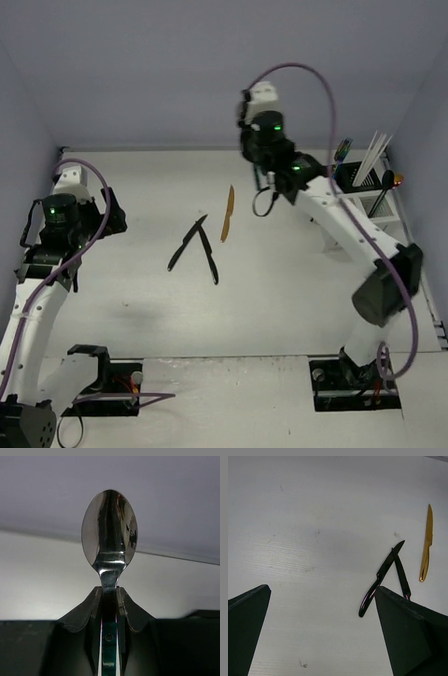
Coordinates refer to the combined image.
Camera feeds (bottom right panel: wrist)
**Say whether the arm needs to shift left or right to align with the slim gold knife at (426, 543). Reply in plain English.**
To reach the slim gold knife at (426, 543), the hand has to go right.

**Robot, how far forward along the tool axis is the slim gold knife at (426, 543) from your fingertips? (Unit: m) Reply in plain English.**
Measured along the approach axis, the fingertips are short of the slim gold knife at (426, 543) by 0.252 meters.

